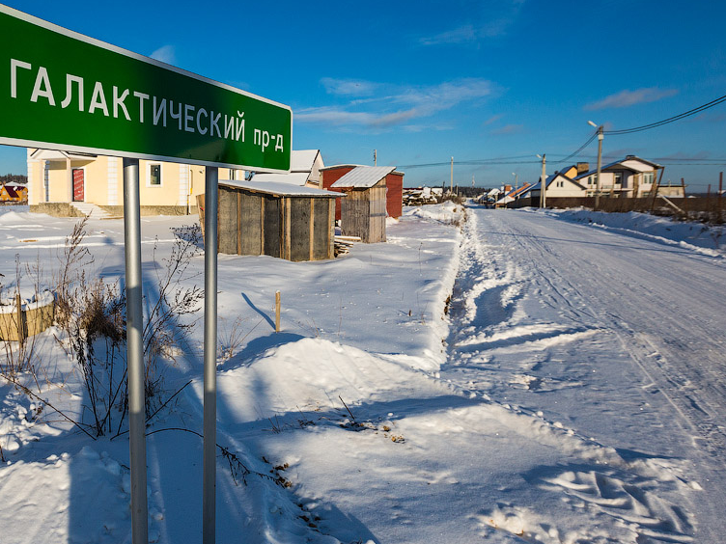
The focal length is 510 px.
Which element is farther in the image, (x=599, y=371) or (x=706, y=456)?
(x=599, y=371)

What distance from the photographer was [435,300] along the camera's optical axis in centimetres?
914

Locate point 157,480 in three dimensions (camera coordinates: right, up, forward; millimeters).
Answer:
(-1207, -1230, 2873)

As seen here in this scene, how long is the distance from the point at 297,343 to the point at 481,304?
18.2ft

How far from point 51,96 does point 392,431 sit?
3.40 m

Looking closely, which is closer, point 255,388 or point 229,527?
point 229,527

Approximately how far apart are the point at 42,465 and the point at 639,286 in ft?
35.4

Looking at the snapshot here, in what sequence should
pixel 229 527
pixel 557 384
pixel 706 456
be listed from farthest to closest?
1. pixel 557 384
2. pixel 706 456
3. pixel 229 527

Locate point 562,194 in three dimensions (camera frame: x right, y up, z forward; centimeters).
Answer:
(2937, 1147, 7921)

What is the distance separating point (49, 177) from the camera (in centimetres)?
2642

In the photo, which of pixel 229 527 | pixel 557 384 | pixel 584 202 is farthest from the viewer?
pixel 584 202

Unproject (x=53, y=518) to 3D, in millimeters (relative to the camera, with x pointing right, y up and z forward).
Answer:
(-1533, -1223, 2371)

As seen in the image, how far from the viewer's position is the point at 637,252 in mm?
16356

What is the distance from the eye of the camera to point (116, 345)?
544 centimetres

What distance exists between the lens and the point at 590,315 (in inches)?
329

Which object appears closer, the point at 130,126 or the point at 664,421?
the point at 130,126

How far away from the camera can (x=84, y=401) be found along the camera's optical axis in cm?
402

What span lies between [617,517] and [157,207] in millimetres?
26032

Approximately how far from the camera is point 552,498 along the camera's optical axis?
10.8 feet

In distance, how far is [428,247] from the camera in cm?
1778

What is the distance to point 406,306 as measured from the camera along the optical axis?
8.64 metres

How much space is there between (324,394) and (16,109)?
3.95 meters

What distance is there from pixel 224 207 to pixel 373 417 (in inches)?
433
